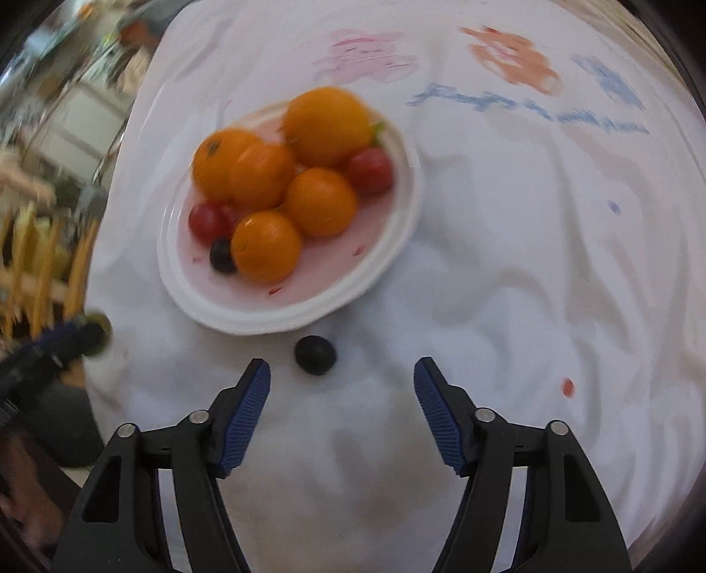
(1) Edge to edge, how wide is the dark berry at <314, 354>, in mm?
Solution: 24 millimeters
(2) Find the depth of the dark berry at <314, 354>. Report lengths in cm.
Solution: 14.6 centimeters
